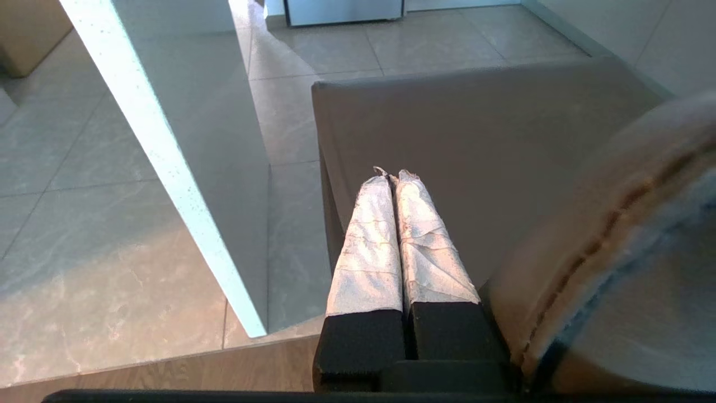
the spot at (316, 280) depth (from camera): 37 inches
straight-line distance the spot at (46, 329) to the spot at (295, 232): 25 inches
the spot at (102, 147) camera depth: 51 inches
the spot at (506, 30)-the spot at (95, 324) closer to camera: the spot at (95, 324)
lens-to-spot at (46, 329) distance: 33 inches
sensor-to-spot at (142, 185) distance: 46 inches
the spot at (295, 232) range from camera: 41 inches
